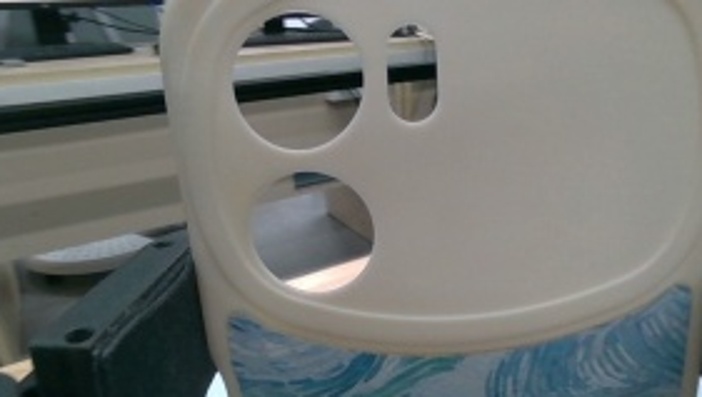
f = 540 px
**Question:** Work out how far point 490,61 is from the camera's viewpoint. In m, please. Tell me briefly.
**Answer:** Point 490,61 is at a depth of 0.069m.

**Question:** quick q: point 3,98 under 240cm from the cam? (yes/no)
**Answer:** yes

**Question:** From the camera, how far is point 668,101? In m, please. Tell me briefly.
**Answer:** Point 668,101 lies at roughly 0.068m from the camera.

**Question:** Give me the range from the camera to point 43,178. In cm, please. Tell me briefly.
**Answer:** The distance from the camera to point 43,178 is 131.1cm.

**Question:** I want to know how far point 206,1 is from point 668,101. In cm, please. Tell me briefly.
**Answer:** The actual distance between point 206,1 and point 668,101 is close to 6.1cm.

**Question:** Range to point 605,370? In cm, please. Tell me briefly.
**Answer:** From the viewpoint of this photo, point 605,370 is 7.5cm away.

